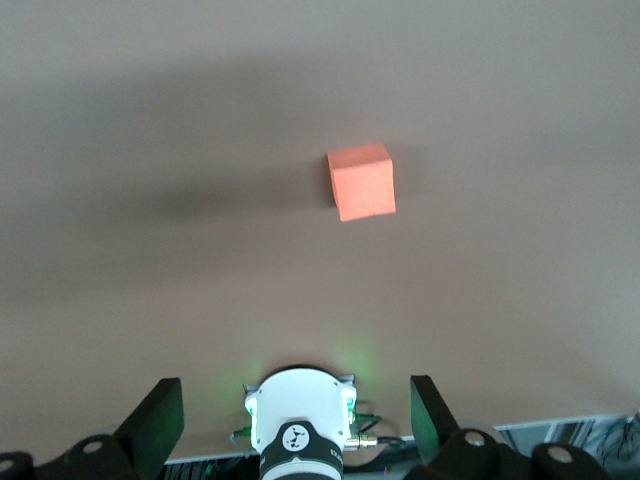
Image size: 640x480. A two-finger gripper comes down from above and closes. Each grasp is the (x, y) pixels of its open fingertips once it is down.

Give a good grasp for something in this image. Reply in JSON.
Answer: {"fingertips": [[323, 187], [398, 174]]}

